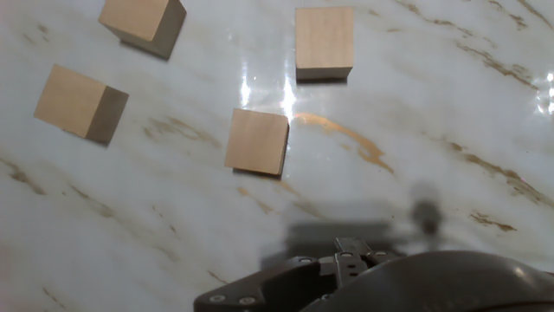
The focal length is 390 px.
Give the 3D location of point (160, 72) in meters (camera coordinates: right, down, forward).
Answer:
(-0.118, -0.082, 0.380)

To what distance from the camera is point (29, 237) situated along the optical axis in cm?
38.2

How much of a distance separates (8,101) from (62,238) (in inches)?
5.66

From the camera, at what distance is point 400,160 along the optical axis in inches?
14.77

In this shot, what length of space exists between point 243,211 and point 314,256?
0.264 feet

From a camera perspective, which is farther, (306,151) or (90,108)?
(306,151)

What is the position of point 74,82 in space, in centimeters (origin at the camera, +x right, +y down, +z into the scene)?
(-17.7, -6.3, 33.3)

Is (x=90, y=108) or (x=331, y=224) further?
(x=331, y=224)

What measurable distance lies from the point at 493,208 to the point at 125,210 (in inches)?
13.90

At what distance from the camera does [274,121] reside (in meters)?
0.328

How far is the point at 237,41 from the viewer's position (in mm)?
378

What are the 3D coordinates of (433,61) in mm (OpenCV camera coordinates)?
(143, -91, 374)

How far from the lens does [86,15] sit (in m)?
0.381

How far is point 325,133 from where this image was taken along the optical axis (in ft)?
1.236

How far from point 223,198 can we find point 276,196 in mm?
51

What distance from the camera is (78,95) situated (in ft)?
1.093

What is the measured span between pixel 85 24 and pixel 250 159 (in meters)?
0.216

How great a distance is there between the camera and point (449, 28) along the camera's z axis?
14.72 inches

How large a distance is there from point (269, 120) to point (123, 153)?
155 millimetres

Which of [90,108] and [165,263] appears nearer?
[90,108]

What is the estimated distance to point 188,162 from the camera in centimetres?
37.9
